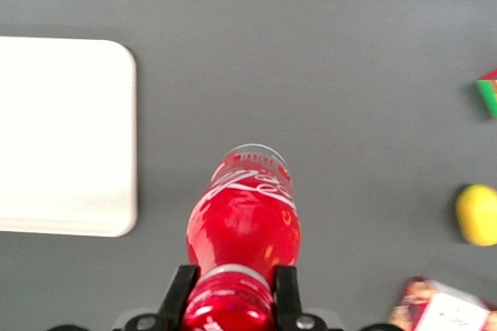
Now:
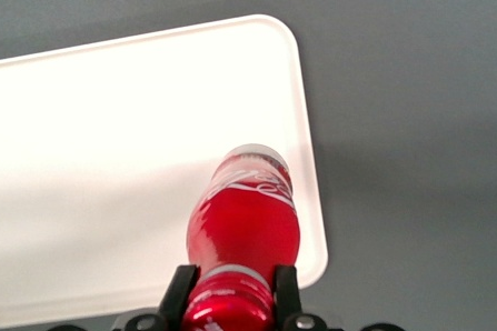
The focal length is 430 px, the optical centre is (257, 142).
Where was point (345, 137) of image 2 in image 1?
[160, 137]
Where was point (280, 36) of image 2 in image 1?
[125, 59]
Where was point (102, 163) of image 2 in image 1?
out of view
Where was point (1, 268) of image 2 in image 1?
out of view
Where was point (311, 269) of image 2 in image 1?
[123, 228]
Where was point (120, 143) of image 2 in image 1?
[4, 110]
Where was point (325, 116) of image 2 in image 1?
[148, 120]
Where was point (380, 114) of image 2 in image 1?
[186, 127]
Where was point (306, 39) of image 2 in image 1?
[143, 64]
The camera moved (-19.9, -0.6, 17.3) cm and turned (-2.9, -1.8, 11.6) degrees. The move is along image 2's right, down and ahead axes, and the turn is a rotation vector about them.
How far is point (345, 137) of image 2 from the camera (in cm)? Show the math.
Match in image 1: (160, 137)
Lens distortion: small
Corrected for the turn = (160, 137) rotated by (2.9, 1.8, -11.6) degrees = (173, 134)
Shift in x = 173 - 345 = -172 px
Pixels from centre = 173 - 257 = -84 px
Depth = (focal length * move right - pixels from centre * move ahead) / shift = (430 * (-19.9) - (-84) * 17.3) / (-172) = (-8557 - (-1453.2)) / (-172) = -7103.8 / (-172) = 41.3 cm
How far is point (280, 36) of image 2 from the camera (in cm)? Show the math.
Match in image 1: (125, 59)
Lens distortion: small
Corrected for the turn = (125, 59) rotated by (2.9, 1.8, -11.6) degrees = (122, 64)
Shift in x = 122 - 280 = -158 px
Pixels from centre = 122 - 257 = -135 px
Depth = (focal length * move right - pixels from centre * move ahead) / shift = (430 * (-19.9) - (-135) * 17.3) / (-158) = (-8557 - (-2335.5)) / (-158) = -6221.5 / (-158) = 39.4 cm
